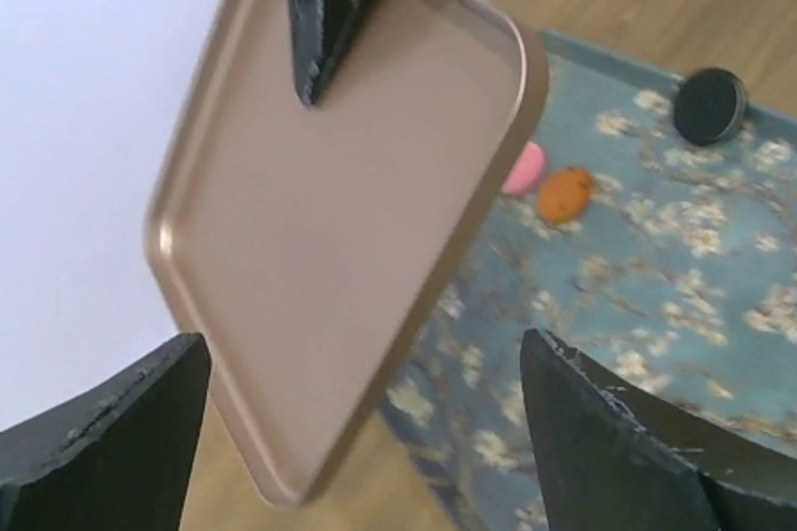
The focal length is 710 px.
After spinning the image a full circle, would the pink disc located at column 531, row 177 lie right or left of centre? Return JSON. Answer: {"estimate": "right"}
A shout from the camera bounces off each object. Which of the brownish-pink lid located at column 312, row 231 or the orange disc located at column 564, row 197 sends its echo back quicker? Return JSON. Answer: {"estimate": "the brownish-pink lid"}
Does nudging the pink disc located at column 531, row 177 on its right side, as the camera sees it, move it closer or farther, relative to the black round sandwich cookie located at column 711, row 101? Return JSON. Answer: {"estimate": "farther"}
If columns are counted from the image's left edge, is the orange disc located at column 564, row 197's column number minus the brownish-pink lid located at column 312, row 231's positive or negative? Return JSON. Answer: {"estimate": "positive"}
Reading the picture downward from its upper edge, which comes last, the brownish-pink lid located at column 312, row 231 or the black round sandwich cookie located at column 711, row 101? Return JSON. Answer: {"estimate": "the brownish-pink lid"}
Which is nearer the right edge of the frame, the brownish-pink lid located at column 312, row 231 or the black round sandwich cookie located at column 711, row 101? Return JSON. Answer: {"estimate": "the black round sandwich cookie"}
